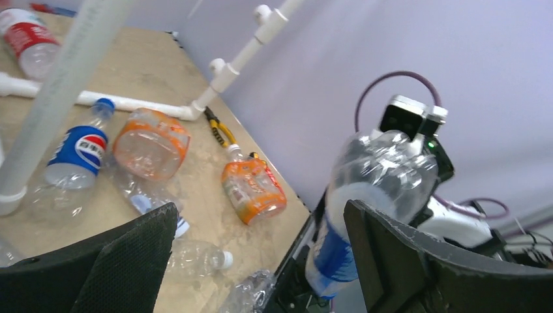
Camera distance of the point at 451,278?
Maybe 2.5 inches.
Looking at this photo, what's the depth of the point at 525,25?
23.2 inches or so.
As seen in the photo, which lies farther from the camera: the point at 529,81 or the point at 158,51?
Farther: the point at 158,51
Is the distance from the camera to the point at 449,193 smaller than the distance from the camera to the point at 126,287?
no
